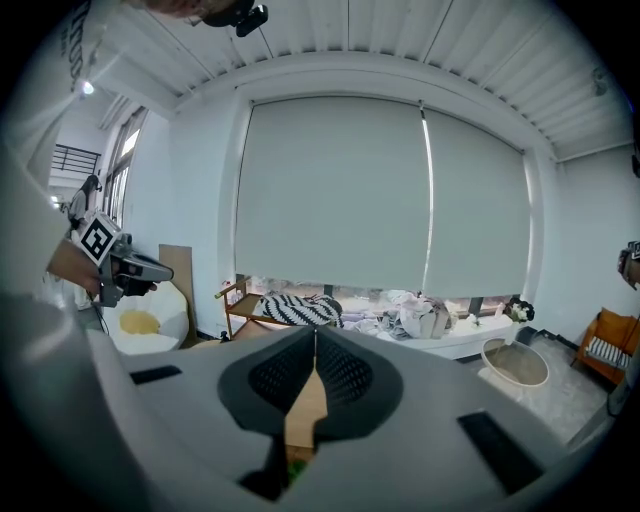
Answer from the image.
Prompt: Estimate the camera's range to the point at (239, 159).
(A) 121.5 cm
(B) 60.0 cm
Response: A

Prompt: What distance is the point at (376, 278) from the camera at?
(A) 118.3 cm
(B) 47.0 cm
(C) 74.6 cm
(D) 187.7 cm
Response: A

Prompt: What's the camera's distance to the point at (325, 174)?
(A) 55.6 cm
(B) 114.4 cm
Response: B

Prompt: How far apart, point to point, are the point at (239, 159) and the point at (381, 279)?
(A) 168.8 cm
(B) 312.4 cm
Response: A

Prompt: Can you tell how far the point at (381, 279) is from the camera?
(A) 57.8 cm
(B) 240.5 cm
(C) 117.9 cm
Response: C

Prompt: Give me the depth of the point at (409, 236).
(A) 111.1 cm
(B) 73.2 cm
(C) 48.2 cm
Response: A

Prompt: Could you work out the distance between the point at (249, 154) and the point at (409, 236)?
(A) 47.0 cm
(B) 25.5 cm
(C) 160.3 cm
(D) 86.8 cm
Response: C

